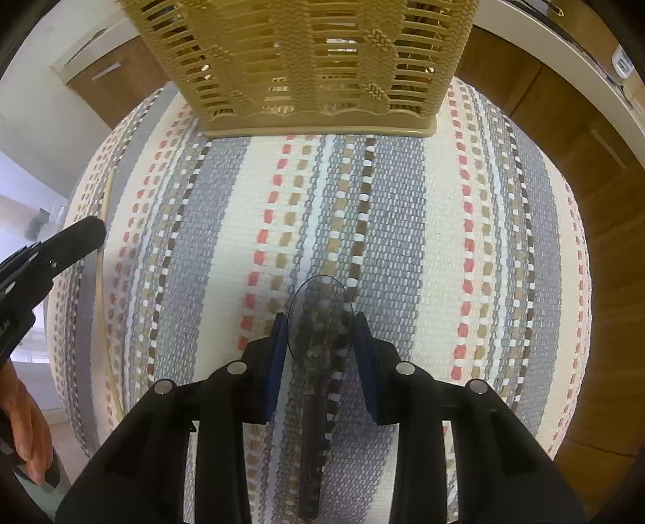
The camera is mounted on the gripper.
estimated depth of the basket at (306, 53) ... 0.096 meters
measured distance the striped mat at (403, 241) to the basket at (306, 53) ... 0.121 meters
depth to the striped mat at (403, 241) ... 0.140 meters
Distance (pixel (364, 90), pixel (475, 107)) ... 0.124 meters
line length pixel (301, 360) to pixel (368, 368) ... 0.055 meters
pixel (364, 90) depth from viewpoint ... 0.121 meters
